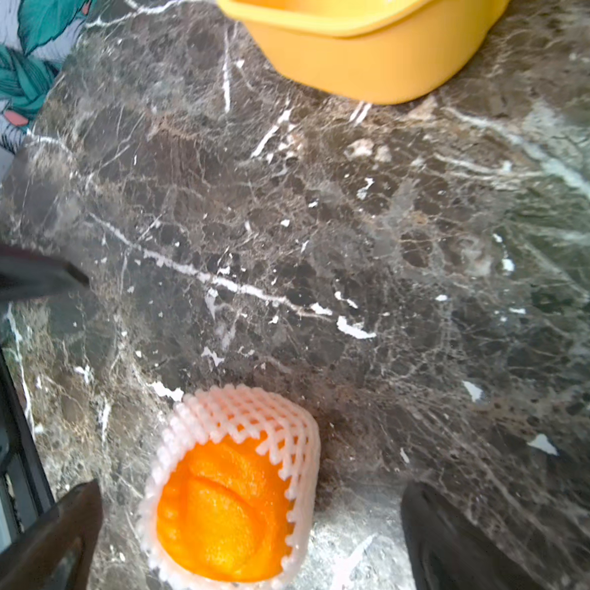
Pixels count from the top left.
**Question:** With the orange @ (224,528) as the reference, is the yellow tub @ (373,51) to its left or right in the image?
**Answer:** Right.

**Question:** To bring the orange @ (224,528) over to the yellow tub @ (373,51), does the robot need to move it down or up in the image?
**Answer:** Up.

